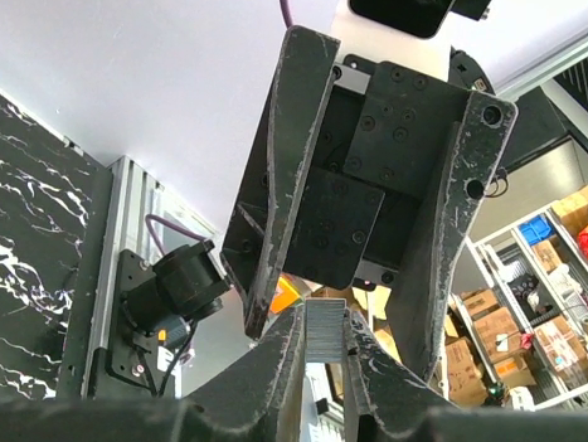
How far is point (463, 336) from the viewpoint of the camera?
3697 millimetres

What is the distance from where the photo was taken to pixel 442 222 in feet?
0.583

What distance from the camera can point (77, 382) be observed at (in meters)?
0.522

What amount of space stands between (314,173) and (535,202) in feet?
14.583

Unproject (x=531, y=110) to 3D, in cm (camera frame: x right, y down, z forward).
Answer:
(51.9, -24.2, 105.1)

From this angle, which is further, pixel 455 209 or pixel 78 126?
pixel 78 126

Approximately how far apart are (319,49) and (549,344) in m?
3.837

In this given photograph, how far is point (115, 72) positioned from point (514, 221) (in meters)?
4.045

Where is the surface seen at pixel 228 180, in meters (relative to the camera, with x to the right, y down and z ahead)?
(-0.120, -0.074, 0.936)

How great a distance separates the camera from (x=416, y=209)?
218 mm

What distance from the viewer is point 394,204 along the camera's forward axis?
0.220 metres

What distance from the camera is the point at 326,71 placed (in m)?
0.193

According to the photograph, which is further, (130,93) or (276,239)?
(130,93)

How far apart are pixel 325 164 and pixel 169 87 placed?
2.022 ft

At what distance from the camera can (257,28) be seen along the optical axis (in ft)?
2.397

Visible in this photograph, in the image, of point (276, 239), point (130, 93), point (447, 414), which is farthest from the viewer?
point (130, 93)

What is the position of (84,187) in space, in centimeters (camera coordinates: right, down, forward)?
(-29.4, -4.7, 71.6)

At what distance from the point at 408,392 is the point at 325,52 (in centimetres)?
14.8

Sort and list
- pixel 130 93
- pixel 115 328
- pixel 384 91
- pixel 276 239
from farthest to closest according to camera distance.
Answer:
pixel 130 93 → pixel 115 328 → pixel 384 91 → pixel 276 239

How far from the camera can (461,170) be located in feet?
0.624

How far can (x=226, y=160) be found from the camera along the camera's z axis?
0.901m

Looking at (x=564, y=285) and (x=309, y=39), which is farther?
(x=564, y=285)

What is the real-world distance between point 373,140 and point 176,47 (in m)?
0.596
